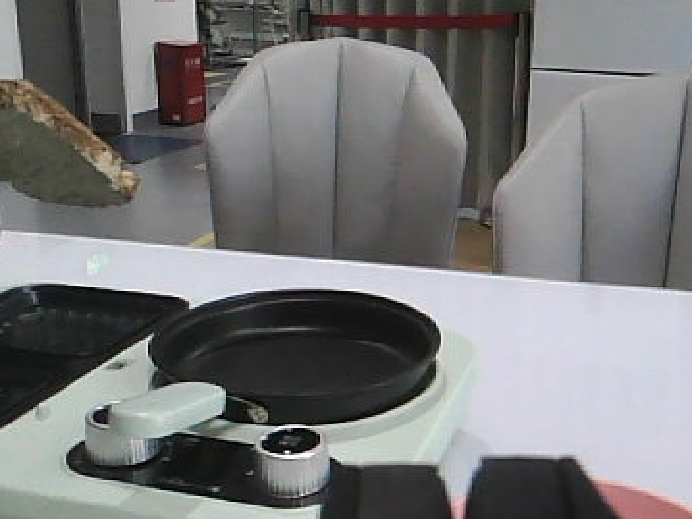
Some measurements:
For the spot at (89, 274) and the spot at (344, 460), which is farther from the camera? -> spot at (89, 274)
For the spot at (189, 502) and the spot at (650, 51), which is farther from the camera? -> spot at (650, 51)
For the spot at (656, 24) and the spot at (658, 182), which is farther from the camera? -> spot at (656, 24)
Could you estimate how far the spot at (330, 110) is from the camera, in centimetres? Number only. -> 186
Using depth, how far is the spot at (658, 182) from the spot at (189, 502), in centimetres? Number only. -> 105
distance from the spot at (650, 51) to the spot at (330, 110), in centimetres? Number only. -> 164
